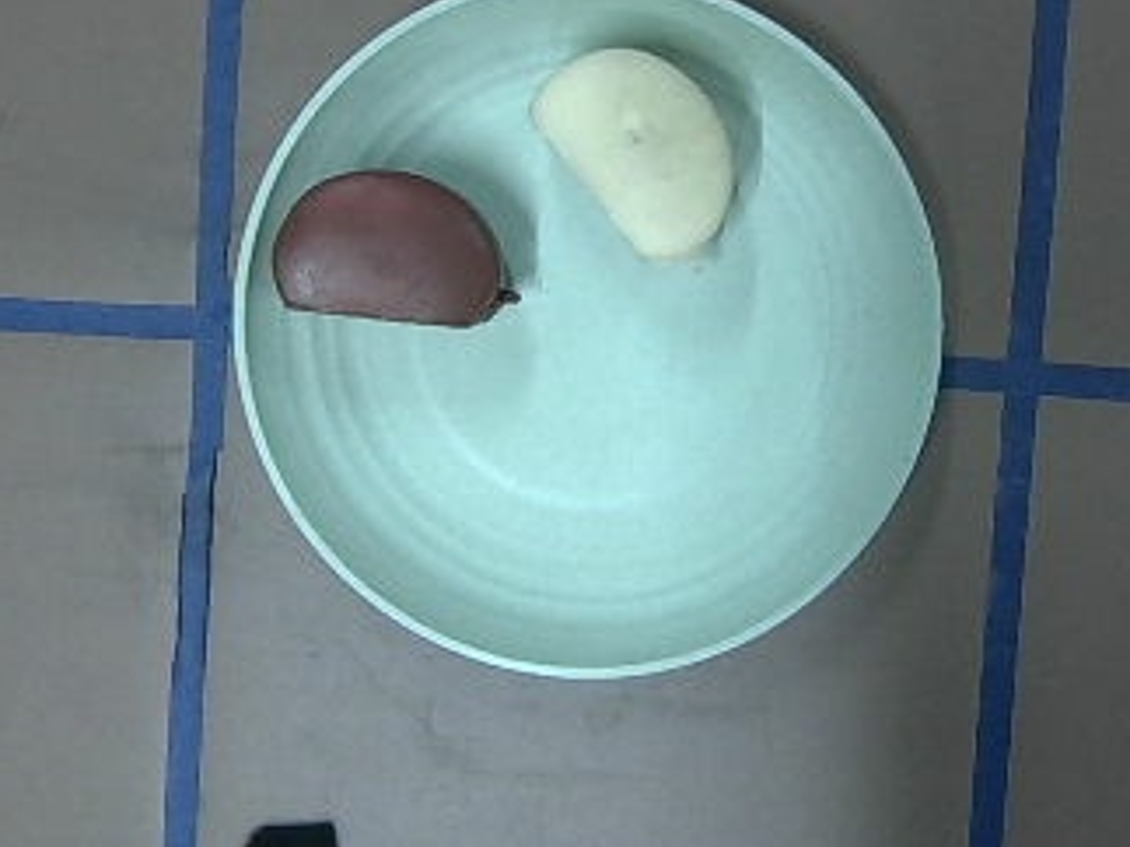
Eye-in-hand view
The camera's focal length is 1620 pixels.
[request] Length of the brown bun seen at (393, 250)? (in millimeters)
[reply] 61 mm
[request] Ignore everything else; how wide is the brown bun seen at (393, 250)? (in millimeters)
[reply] 42 mm
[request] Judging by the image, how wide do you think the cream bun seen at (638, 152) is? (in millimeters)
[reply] 43 mm
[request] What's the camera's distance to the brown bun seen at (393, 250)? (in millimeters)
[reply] 446 mm
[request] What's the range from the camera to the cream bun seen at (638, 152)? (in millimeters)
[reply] 442 mm
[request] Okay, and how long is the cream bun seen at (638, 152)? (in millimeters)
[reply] 61 mm
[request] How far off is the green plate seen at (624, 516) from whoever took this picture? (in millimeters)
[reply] 480 mm
